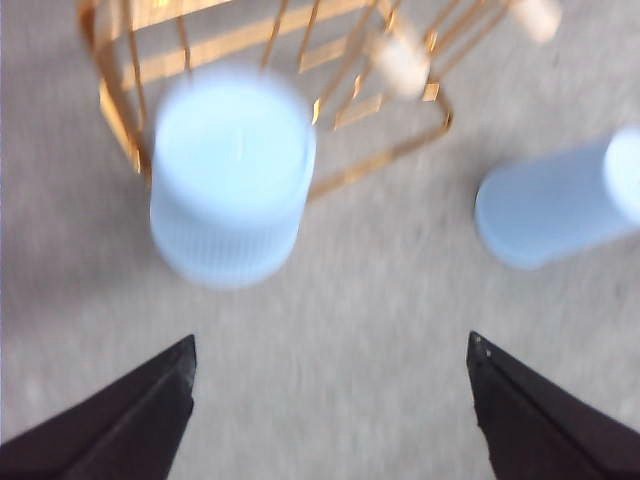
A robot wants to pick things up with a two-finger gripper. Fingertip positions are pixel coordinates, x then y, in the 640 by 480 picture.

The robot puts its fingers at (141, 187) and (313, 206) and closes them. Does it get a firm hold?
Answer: Yes

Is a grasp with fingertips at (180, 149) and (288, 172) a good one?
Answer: No

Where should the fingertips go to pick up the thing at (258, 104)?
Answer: [[130, 167], [323, 198]]

